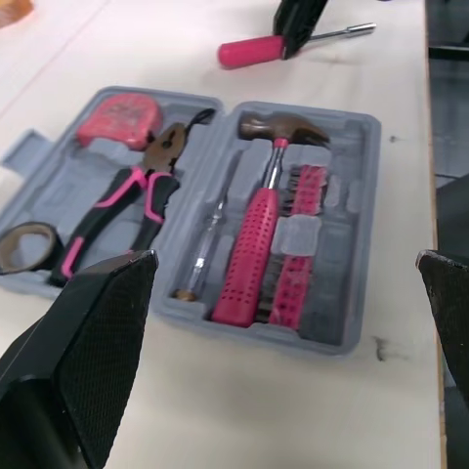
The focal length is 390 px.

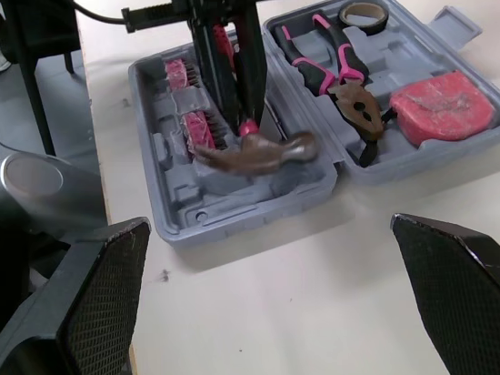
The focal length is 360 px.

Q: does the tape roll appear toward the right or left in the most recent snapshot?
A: Right.
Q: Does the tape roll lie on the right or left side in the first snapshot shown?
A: Left.
